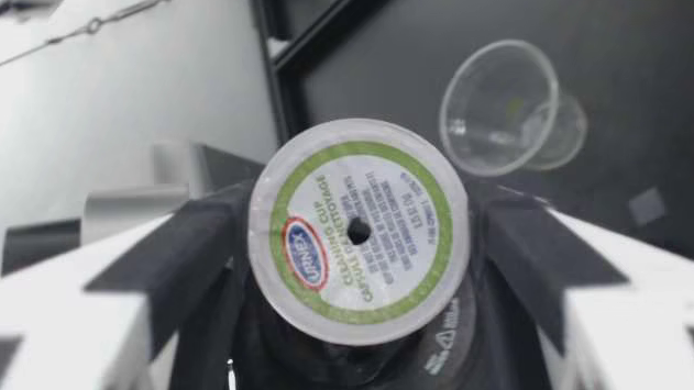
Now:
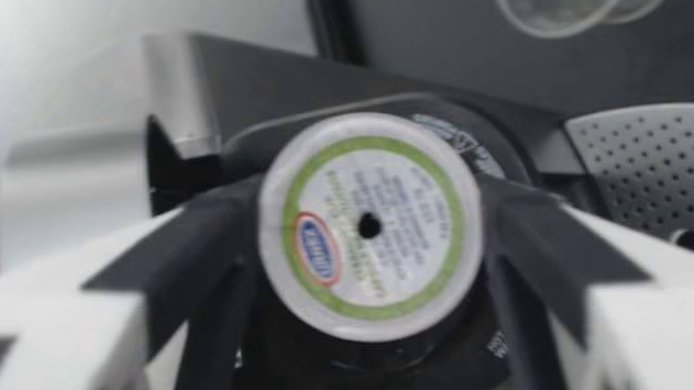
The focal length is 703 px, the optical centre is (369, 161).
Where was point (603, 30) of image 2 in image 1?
[531, 176]
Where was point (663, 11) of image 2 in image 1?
[579, 161]
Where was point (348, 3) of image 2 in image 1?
hidden
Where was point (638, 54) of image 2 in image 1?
[559, 196]
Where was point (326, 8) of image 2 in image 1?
hidden
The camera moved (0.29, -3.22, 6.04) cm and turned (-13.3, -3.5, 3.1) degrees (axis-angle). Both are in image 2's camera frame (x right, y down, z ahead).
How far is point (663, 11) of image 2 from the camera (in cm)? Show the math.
Match in image 1: (579, 161)
Lens distortion: small
With the camera's turn undone = (579, 161) rotated by (13.3, 3.5, -3.1) degrees = (629, -20)
Shift in x = 629 - 663 = -34 px
Pixels from centre = 629 - 369 = 260 px
Depth = (focal length · move right - pixels from centre · move ahead) / shift = (703 · 0.29 - 260 · 6.04) / (-34) = (203.87 - 1570.4) / (-34) = -1366.53 / (-34) = 40.2 cm
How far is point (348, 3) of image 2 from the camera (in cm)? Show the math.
Match in image 1: hidden, so can't triangulate
Depth ≈ 60.9 cm
